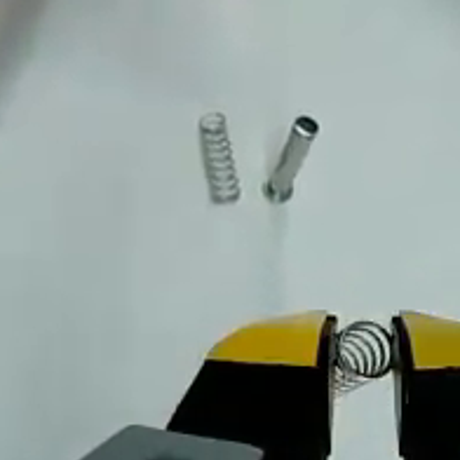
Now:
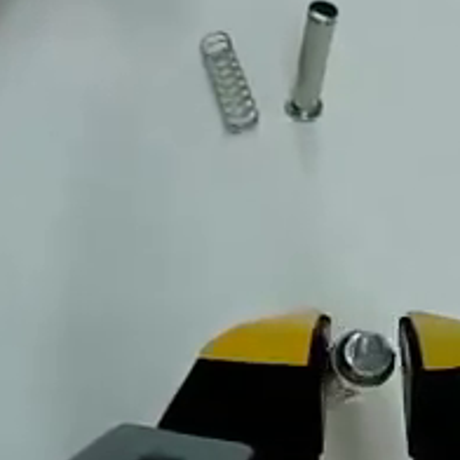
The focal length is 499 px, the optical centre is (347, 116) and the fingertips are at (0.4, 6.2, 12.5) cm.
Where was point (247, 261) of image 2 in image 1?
[216, 313]
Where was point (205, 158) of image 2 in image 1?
[191, 221]
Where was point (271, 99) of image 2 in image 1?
[252, 179]
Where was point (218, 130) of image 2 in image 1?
[205, 198]
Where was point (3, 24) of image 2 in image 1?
[27, 53]
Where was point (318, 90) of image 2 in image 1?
[292, 176]
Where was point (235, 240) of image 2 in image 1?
[208, 295]
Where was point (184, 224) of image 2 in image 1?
[168, 275]
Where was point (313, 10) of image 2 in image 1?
[297, 124]
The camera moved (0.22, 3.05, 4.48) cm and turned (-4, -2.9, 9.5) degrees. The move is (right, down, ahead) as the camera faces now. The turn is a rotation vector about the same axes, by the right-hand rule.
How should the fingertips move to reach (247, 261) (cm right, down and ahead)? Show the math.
In image 1: (216, 313)
Lens distortion: too large to triangulate
Depth ≈ 17.6 cm
Right of the camera ≈ -3.7 cm
Down from the camera ≈ 5.4 cm
From the fingertips = (right, down, depth) − fingertips = (-3.7, 5.4, 17.6) − (0.4, 6.2, 12.5) = (-4.1, -0.8, 5.1) cm
Between the fingers? no
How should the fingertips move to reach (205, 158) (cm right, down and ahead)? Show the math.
In image 1: (191, 221)
Lens distortion: too large to triangulate
Depth ≈ 20.3 cm
Right of the camera ≈ -6.0 cm
Down from the camera ≈ 1.7 cm
From the fingertips = (right, down, depth) − fingertips = (-6.0, 1.7, 20.3) − (0.4, 6.2, 12.5) = (-6.4, -4.5, 7.8) cm
Between the fingers? no
